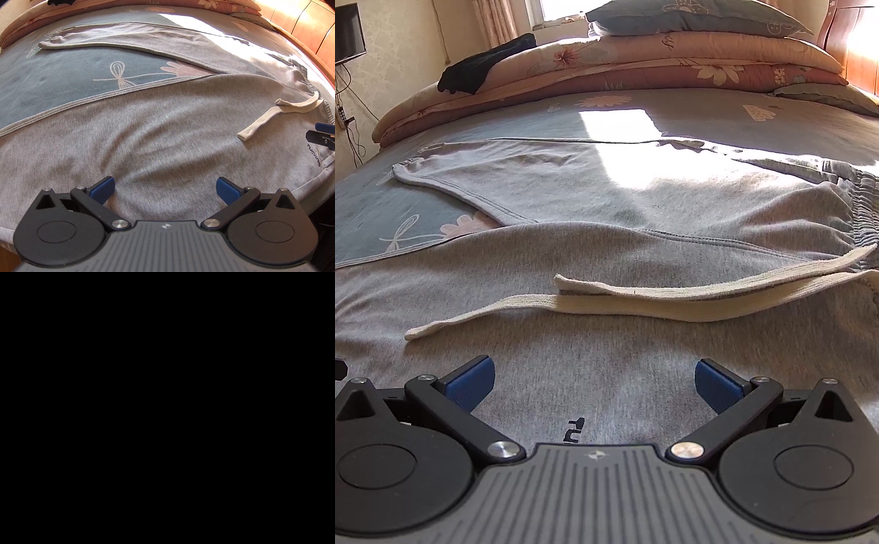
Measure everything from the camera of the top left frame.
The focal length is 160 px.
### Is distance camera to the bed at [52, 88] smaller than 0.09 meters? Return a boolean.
false

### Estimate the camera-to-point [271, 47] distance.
0.455 meters

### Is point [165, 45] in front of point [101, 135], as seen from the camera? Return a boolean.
false

